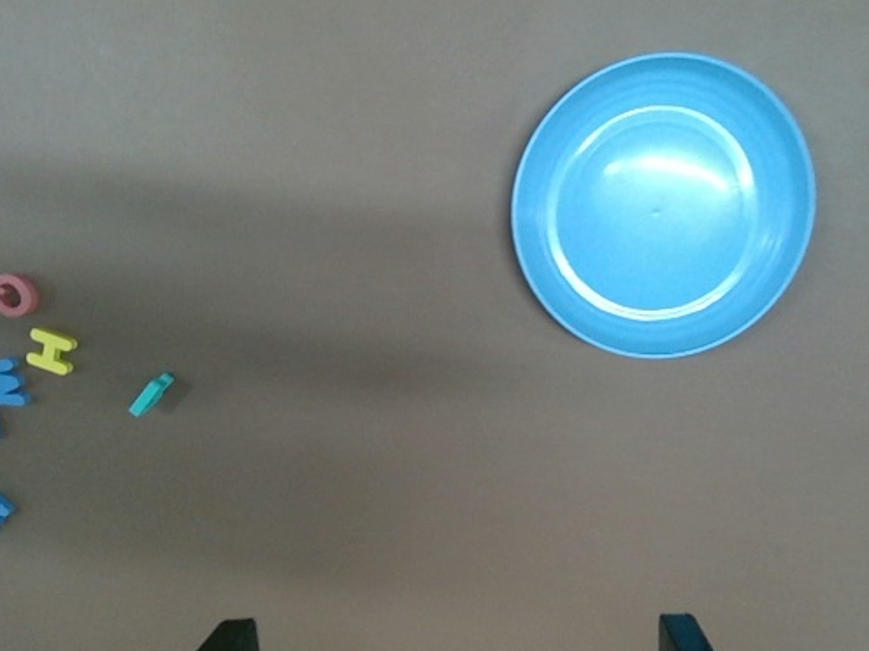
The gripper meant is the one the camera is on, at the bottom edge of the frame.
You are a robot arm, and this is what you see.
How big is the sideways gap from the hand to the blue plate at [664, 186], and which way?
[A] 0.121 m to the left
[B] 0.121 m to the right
[B]

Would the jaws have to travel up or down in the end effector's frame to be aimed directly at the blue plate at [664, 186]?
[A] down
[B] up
[B]

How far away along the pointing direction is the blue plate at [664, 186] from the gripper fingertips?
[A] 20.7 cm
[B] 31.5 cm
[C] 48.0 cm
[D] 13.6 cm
[B]

